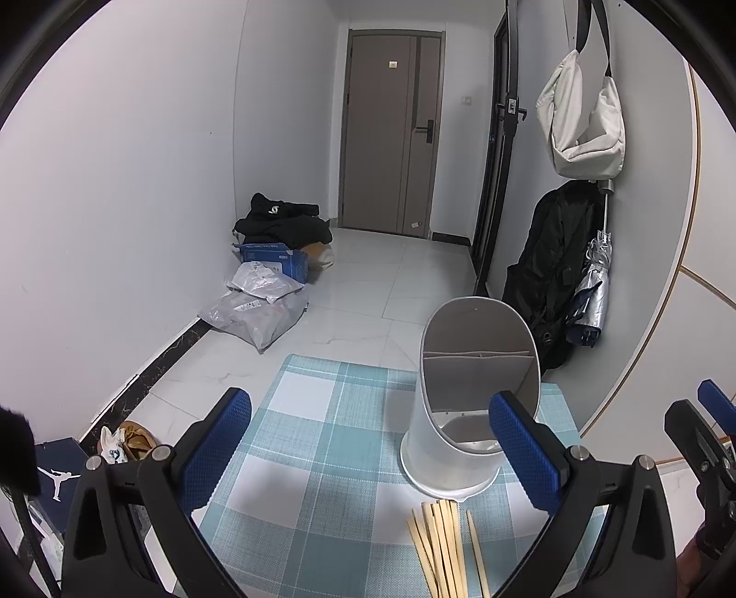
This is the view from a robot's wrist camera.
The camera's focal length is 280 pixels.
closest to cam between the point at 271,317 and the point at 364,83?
The point at 271,317 is closer to the camera.
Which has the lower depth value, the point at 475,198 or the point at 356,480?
Looks like the point at 356,480.
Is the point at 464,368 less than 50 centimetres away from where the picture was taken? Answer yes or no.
Yes.
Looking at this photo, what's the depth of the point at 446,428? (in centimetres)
Looks like 20.2 centimetres.
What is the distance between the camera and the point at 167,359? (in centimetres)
Close to 89.4 centimetres.
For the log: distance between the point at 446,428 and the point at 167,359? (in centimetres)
It comes to 109.1 centimetres.
